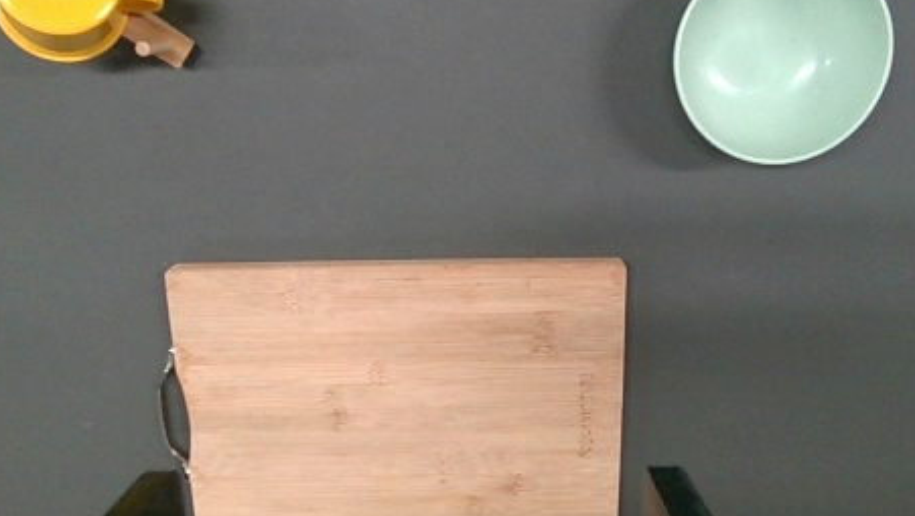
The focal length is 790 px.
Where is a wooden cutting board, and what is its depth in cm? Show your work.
Location: (386, 407)
Opposite edges: (187, 407), (619, 407)
Size in pixels = 619 - 187 = 432 px
Real size ≈ 32.4 cm
Distance from the camera = focal length · real size / size in pixels = 790 · 32.4 / 432 = 59.2 cm
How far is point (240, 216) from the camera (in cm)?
56.5
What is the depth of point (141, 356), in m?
0.59
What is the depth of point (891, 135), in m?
0.55
